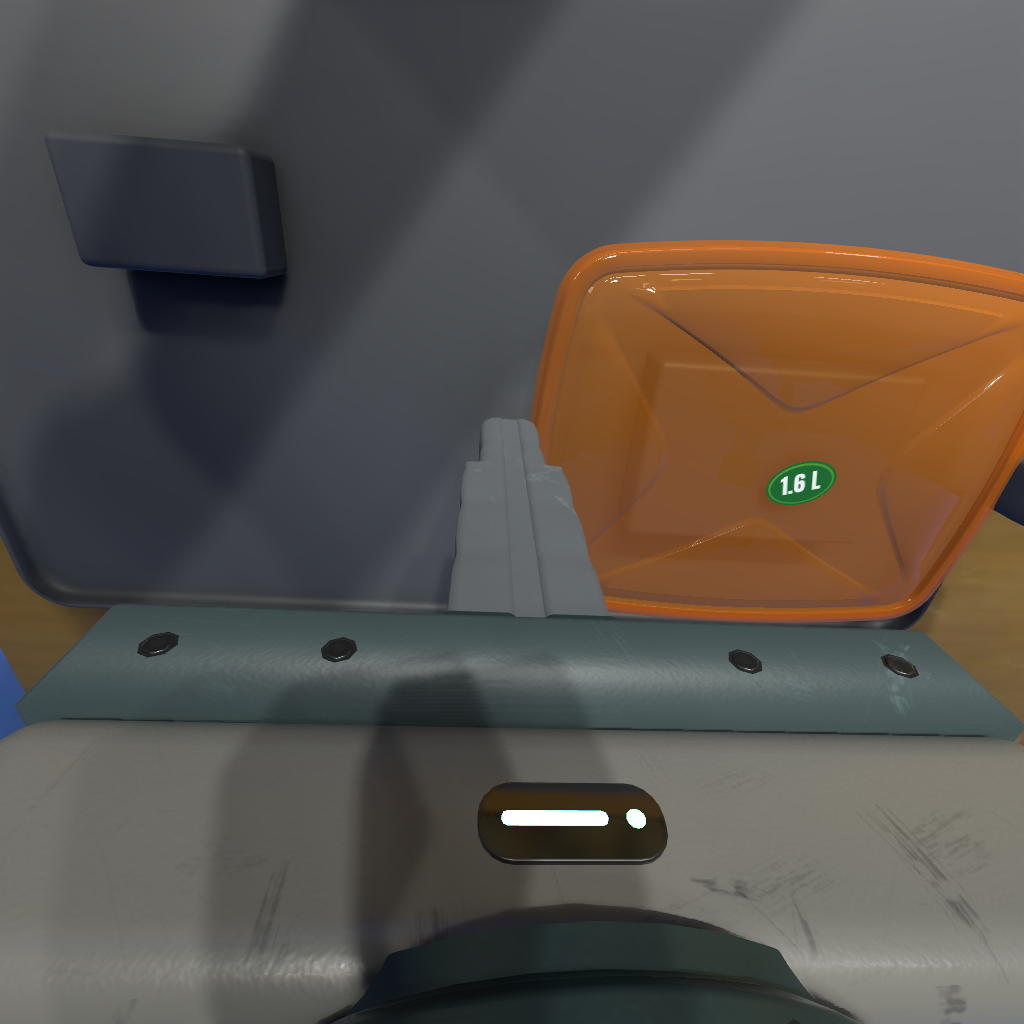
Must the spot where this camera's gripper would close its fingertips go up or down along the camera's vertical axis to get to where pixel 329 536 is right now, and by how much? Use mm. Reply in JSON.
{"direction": "down", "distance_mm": 38}

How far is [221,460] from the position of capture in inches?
9.12

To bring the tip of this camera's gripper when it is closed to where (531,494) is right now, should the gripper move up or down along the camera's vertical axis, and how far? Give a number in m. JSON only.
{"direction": "down", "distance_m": 0.021}

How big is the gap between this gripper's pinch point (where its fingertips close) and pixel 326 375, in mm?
82

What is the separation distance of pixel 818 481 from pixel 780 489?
0.015 metres

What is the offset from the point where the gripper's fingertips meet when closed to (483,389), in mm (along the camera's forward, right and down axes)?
(12, -10, -26)

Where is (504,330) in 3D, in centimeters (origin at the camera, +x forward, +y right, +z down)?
(20.7, -0.3, -7.3)

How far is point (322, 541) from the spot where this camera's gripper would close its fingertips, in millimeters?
110

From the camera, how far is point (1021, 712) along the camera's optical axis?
0.329 meters

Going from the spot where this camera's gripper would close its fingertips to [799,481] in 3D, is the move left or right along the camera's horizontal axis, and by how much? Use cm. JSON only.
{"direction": "right", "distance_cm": 11.9}

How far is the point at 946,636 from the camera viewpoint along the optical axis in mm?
297

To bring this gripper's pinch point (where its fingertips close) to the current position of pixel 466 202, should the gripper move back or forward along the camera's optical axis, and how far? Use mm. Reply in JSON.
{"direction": "back", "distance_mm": 21}

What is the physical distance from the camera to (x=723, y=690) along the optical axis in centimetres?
7.0

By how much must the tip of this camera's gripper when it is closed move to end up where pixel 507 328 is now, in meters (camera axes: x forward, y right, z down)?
(0.000, 0.000, -0.048)

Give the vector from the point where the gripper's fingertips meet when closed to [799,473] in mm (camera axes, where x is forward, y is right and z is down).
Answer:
(1, 118, 11)

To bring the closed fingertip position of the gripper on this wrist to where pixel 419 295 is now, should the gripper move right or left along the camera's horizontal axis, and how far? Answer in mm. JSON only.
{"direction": "left", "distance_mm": 34}

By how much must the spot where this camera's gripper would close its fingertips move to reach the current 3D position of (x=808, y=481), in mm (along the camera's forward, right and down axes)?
(3, 123, 14)

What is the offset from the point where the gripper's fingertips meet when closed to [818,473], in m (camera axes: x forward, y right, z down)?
(0.001, 0.126, 0.011)
